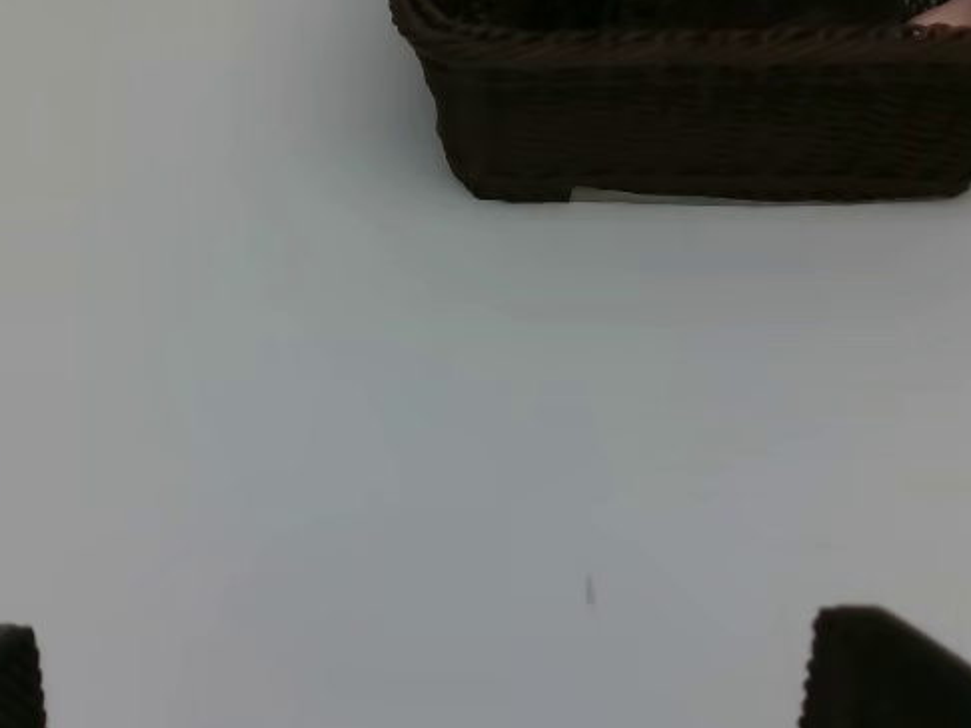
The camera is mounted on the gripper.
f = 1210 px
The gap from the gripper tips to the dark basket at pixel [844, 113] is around 421 mm.
